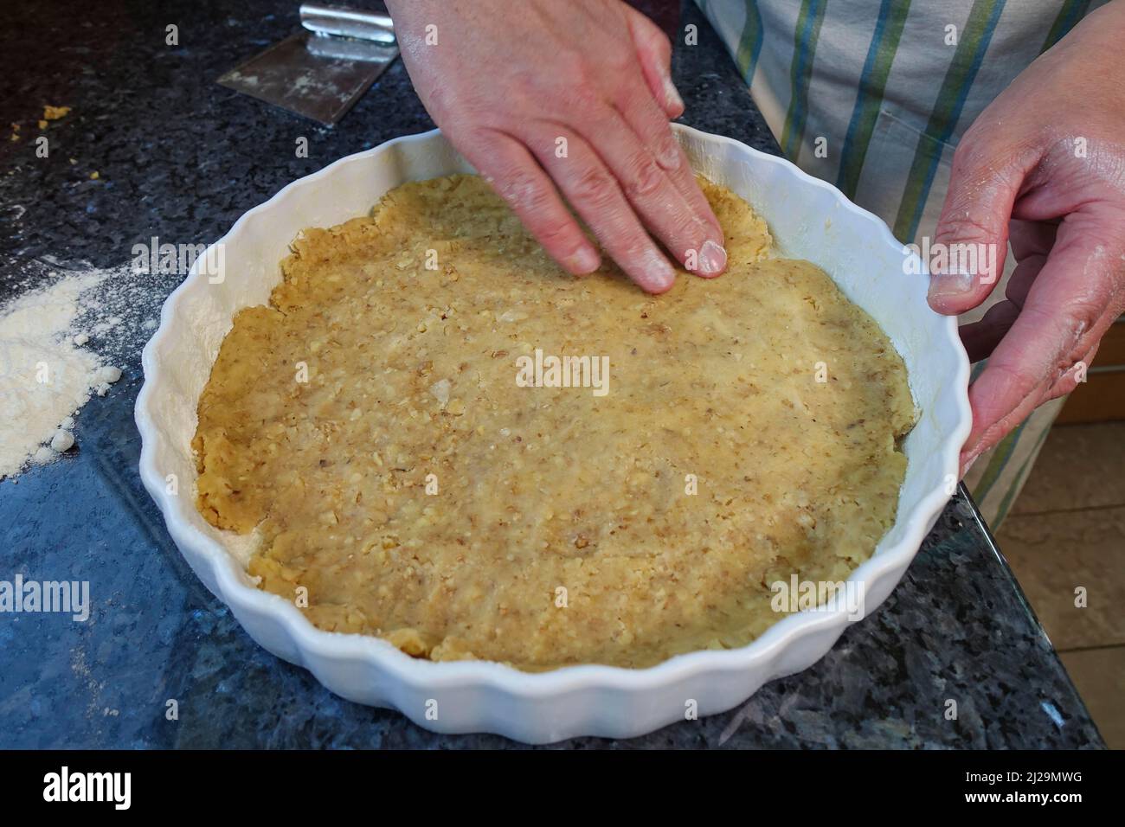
Prompt: How far does the camera sit from the metal blade?
Response: About 0.643 m

